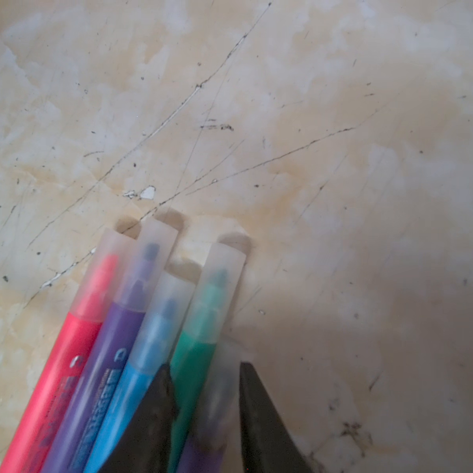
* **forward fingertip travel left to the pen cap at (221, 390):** 6 mm
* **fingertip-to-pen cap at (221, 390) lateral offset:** right: 5 mm
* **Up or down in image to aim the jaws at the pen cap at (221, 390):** down
